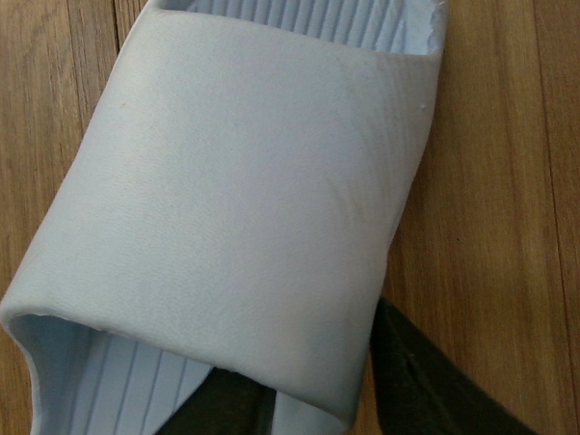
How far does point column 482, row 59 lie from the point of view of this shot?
around 12.8 centimeters
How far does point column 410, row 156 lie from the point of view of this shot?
around 10.1 centimeters
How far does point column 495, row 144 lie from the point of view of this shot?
around 12.8 centimeters
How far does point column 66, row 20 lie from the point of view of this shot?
around 13.5 centimeters
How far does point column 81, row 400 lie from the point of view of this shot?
around 10.8 centimeters
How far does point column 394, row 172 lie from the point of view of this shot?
around 9.1 centimeters
